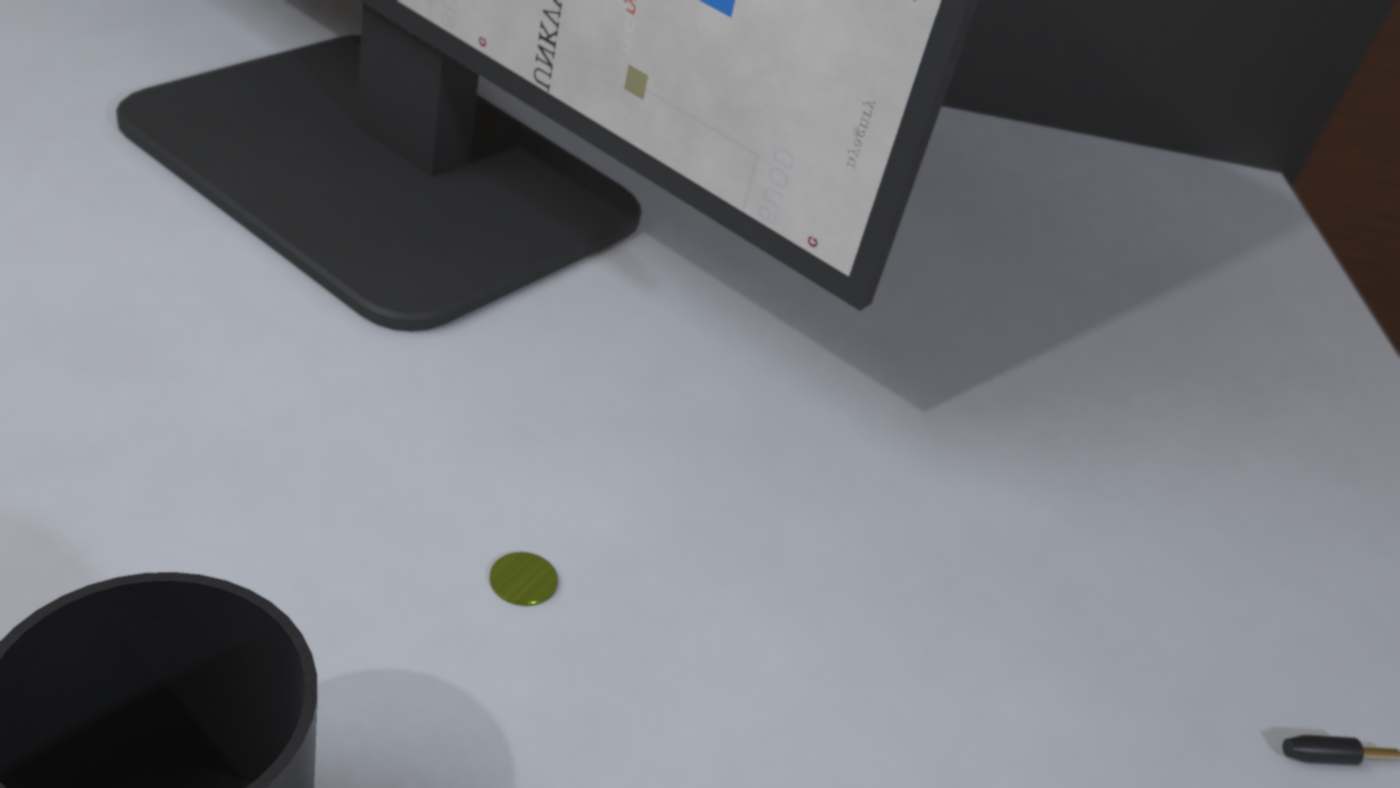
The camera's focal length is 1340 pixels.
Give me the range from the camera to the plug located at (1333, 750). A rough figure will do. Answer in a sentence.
Measured from the camera, the plug located at (1333, 750) is 48 centimetres away.

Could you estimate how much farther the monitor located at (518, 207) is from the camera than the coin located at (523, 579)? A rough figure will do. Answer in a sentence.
The monitor located at (518, 207) is more remote from the camera than the coin located at (523, 579) by 17 centimetres.

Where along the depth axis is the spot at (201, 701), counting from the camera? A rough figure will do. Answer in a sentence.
Seen from the camera, the spot at (201, 701) lies at a depth of 37 centimetres.

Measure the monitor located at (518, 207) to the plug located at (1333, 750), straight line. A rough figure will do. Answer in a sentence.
The real-world distance between the monitor located at (518, 207) and the plug located at (1333, 750) is approximately 42 centimetres.

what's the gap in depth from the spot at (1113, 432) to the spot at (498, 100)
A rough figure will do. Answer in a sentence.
The additional distance from the camera to the spot at (498, 100), beyond the spot at (1113, 432), is 12 centimetres.

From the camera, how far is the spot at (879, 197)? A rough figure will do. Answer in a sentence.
The photo places the spot at (879, 197) at a depth of 48 centimetres.

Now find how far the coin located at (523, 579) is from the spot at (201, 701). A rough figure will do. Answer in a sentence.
The direct distance between the spot at (201, 701) and the coin located at (523, 579) works out to 13 centimetres.

